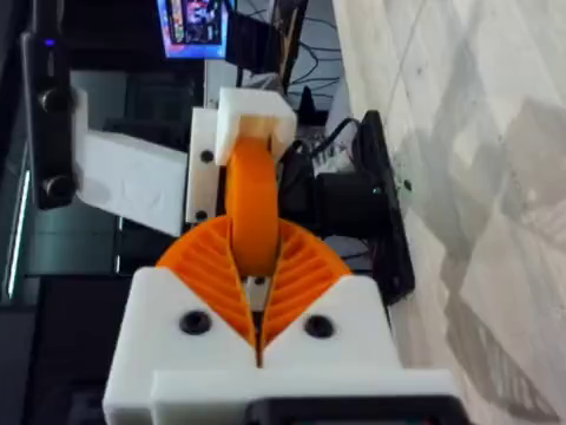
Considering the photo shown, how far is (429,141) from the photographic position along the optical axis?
0.359 m

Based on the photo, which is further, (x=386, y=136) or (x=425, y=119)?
(x=386, y=136)

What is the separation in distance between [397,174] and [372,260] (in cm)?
9.0

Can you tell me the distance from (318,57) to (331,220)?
207.9 cm

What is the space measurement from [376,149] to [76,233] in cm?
408.1

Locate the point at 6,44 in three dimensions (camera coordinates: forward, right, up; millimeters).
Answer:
(2678, -1812, 1104)

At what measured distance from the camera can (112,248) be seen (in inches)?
158.73

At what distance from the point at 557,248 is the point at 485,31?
148mm

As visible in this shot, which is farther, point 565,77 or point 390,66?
point 390,66

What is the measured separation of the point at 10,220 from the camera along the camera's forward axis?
3559 mm

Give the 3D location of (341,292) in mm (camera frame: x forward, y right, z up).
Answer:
(151, 20, -28)

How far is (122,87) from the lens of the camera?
12.895 ft

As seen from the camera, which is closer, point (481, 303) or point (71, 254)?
point (481, 303)

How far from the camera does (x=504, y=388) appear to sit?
0.879 feet

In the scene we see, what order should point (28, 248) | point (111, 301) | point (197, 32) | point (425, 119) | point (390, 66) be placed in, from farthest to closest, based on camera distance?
point (28, 248)
point (197, 32)
point (111, 301)
point (390, 66)
point (425, 119)

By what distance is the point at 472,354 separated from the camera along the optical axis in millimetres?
300

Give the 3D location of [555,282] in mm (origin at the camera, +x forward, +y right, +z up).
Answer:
(230, 138, -36)

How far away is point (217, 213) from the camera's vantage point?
0.863ft

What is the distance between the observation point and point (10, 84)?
2.752 m

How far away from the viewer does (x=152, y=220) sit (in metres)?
0.291

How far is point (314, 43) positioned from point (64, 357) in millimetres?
1859

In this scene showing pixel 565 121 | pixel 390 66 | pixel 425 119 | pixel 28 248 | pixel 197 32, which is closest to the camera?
pixel 565 121

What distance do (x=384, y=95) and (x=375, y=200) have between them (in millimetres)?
120
